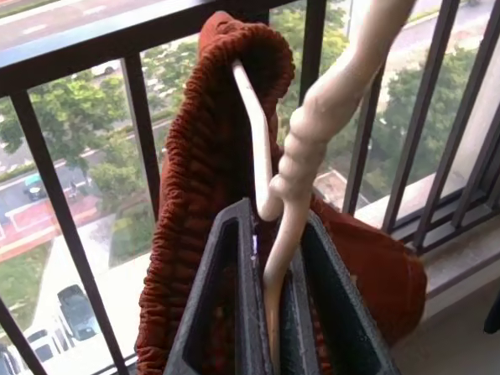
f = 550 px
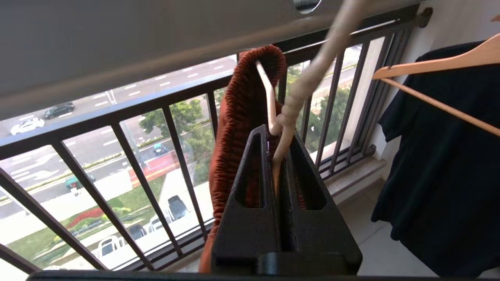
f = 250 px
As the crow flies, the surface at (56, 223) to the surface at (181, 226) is 42.9cm.
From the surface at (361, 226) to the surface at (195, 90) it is 118.8cm.
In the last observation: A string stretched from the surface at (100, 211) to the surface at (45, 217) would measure 13.6cm.
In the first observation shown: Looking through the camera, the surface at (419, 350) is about 131.6cm away.
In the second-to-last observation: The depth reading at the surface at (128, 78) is 58.3cm.
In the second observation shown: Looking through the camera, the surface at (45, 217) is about 64.6cm away.
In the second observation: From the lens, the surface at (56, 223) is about 67.7cm away.
